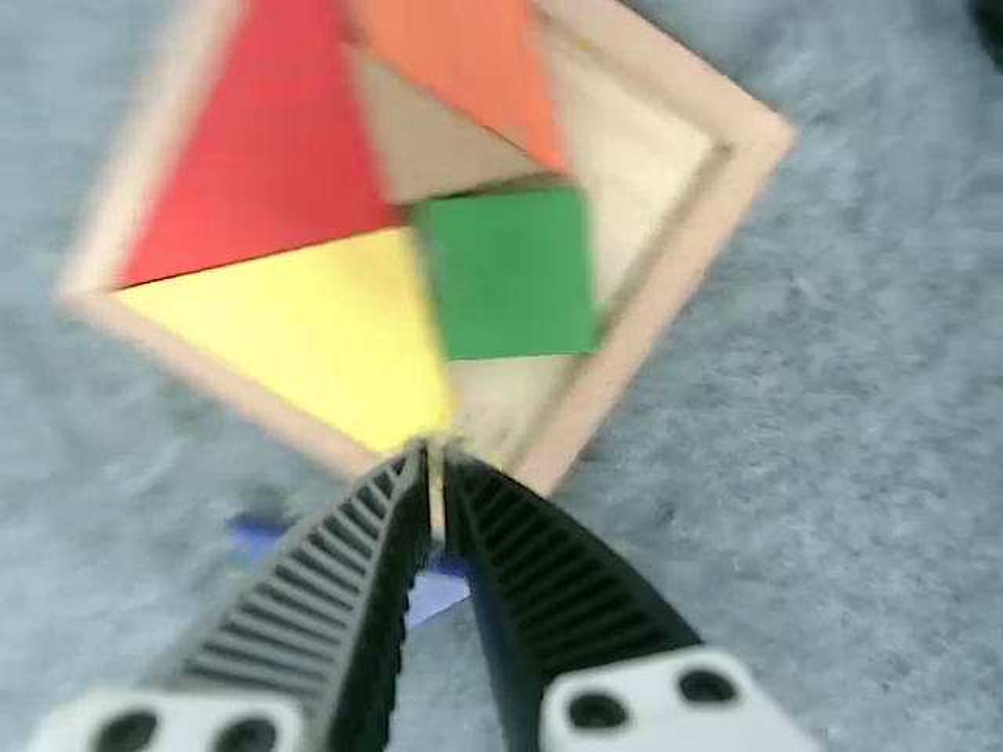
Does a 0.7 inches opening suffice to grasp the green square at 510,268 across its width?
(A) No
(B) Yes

A

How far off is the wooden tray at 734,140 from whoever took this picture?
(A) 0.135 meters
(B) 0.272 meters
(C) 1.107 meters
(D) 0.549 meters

A

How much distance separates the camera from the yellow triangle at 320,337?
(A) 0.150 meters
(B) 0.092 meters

A

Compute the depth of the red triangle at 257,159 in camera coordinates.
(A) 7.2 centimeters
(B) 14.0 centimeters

B

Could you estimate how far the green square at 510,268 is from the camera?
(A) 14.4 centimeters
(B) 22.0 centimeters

A

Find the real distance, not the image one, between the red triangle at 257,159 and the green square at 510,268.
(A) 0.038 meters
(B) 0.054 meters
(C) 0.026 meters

B

